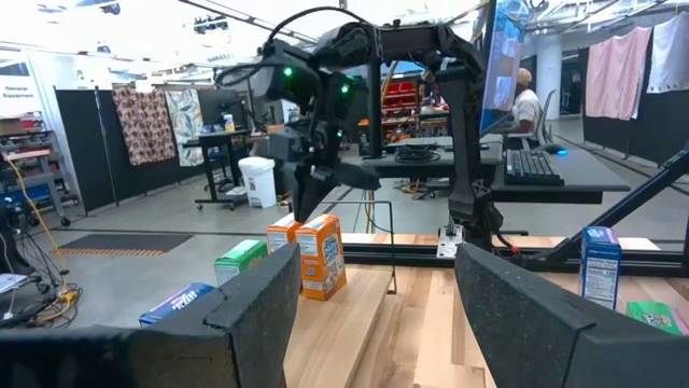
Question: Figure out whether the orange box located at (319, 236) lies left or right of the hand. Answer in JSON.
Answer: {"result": "left"}

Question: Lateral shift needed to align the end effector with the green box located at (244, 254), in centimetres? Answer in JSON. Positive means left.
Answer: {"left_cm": 15.2}

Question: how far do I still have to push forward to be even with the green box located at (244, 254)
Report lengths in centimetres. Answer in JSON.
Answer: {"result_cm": 32.6}

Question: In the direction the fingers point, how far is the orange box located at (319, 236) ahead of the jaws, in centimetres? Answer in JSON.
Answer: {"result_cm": 39.9}

